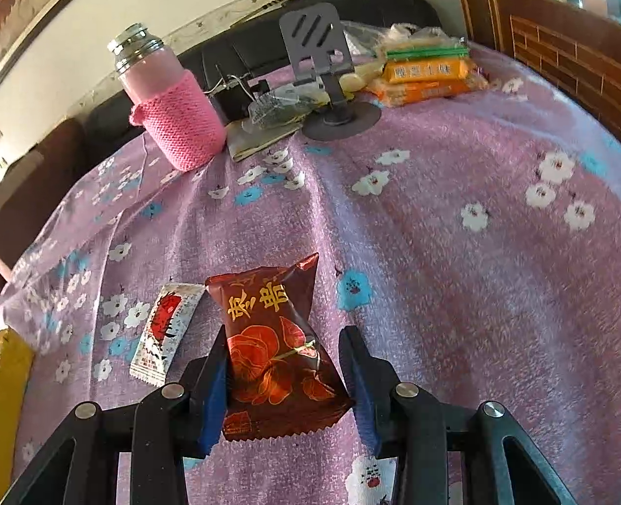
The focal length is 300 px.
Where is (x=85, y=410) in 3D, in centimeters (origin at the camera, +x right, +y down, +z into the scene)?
(-5.9, 4.3, 5.6)

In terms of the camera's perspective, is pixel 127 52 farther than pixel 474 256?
Yes

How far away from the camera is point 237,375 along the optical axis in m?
0.09

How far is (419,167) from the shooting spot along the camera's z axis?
0.635ft

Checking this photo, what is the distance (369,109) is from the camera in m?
0.28

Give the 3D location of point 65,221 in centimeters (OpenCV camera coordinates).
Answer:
(-44.4, -5.9, 41.7)

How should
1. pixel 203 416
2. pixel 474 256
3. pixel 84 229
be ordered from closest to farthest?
pixel 203 416 → pixel 474 256 → pixel 84 229

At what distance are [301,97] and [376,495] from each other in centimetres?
32.1

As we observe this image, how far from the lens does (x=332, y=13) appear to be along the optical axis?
21.5 cm

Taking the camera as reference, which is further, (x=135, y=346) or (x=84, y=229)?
(x=84, y=229)

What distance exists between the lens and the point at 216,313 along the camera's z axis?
0.572 ft

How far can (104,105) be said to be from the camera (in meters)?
1.20

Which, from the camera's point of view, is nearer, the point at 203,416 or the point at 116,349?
the point at 203,416

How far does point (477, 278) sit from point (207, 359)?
0.409 ft

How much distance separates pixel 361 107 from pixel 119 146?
4.838ft

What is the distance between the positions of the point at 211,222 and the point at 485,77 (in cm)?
30.6

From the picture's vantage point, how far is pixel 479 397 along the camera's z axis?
9.8 cm

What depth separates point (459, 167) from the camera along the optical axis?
180 millimetres

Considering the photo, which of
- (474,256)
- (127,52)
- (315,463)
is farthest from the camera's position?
(127,52)

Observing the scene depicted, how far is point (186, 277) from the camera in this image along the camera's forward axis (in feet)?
0.66

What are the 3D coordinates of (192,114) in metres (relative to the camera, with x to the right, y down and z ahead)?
(-0.122, -0.147, 0.280)

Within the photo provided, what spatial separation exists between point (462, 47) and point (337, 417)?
31.1 centimetres

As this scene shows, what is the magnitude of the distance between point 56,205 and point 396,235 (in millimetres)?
1671
